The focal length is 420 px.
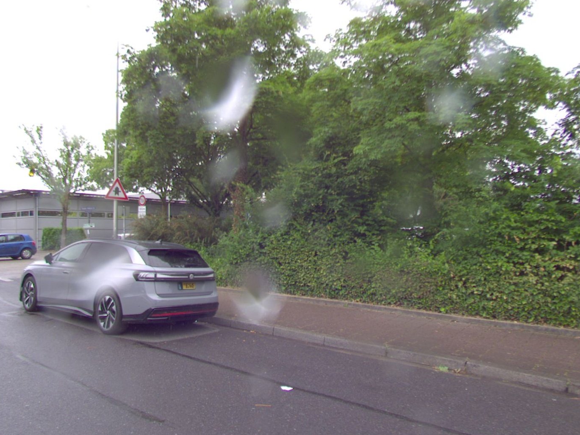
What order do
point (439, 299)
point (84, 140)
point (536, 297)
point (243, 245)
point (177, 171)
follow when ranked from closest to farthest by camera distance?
point (536, 297)
point (439, 299)
point (243, 245)
point (177, 171)
point (84, 140)

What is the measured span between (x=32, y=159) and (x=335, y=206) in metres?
27.6

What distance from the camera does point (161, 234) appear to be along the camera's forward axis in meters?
14.6

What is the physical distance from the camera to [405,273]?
823 centimetres

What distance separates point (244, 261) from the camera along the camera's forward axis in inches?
418

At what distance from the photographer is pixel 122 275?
649 cm

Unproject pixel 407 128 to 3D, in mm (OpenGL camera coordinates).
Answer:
(2367, 1766, -8871)

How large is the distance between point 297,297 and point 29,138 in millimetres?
28009

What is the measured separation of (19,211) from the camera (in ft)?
119

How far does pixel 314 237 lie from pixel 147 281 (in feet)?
14.1

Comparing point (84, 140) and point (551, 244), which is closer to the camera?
point (551, 244)

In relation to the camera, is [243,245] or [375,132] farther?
[243,245]

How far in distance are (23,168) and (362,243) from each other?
1082 inches

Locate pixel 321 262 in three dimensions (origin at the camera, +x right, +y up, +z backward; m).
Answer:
(0.68, -0.97, -9.29)

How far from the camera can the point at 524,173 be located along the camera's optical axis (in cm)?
828

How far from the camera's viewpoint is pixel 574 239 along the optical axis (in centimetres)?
691

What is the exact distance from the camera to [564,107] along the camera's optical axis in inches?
348

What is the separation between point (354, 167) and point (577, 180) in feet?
13.3

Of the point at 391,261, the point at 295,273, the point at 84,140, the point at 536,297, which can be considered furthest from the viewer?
the point at 84,140

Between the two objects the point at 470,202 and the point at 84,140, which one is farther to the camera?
the point at 84,140

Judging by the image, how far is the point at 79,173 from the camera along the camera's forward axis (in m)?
29.1

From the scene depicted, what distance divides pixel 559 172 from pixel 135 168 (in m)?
14.9

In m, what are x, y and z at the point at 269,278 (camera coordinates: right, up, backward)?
(-0.50, -1.44, -10.15)
